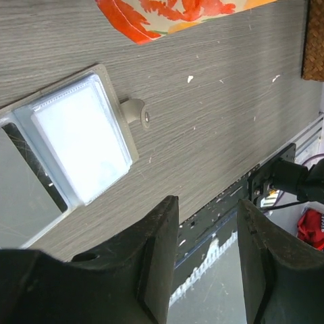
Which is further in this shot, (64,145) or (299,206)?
(299,206)

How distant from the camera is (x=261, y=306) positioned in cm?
7.2

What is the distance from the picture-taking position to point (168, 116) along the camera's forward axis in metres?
0.335

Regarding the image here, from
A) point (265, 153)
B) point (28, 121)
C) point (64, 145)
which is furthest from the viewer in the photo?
point (265, 153)

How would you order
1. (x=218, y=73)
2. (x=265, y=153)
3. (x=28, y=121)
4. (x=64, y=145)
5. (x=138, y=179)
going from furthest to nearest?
1. (x=265, y=153)
2. (x=218, y=73)
3. (x=138, y=179)
4. (x=64, y=145)
5. (x=28, y=121)

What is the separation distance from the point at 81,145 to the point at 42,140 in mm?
31

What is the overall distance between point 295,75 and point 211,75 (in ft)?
0.934

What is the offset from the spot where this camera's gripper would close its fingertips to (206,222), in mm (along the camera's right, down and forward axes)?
(48, 76, 307)

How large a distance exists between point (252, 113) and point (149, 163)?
22.5cm

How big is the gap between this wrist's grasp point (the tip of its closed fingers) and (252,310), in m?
0.066

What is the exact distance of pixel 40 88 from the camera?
0.234 m

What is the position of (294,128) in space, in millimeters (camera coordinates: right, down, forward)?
(302, -78, 625)

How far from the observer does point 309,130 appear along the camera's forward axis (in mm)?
697

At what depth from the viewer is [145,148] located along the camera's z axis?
32.3cm

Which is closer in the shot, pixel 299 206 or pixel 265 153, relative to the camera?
pixel 265 153

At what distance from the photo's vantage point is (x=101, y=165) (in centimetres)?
27.1

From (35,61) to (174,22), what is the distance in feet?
0.407

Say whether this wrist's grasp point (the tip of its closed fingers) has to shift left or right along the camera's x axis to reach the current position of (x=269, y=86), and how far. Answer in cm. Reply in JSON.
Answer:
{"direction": "right", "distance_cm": 16.4}

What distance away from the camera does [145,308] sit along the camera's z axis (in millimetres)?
76

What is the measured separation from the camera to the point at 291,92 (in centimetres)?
55.7

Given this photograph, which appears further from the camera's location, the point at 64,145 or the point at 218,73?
the point at 218,73

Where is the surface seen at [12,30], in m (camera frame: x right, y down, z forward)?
(-0.097, -0.087, 0.211)

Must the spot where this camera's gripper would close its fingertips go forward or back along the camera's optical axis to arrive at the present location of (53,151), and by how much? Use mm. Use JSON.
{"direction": "forward", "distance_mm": 91}

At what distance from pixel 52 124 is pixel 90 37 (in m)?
0.079

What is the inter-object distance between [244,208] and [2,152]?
174 mm

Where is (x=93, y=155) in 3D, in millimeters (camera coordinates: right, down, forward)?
(-57, -5, 263)

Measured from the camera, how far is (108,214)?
312 millimetres
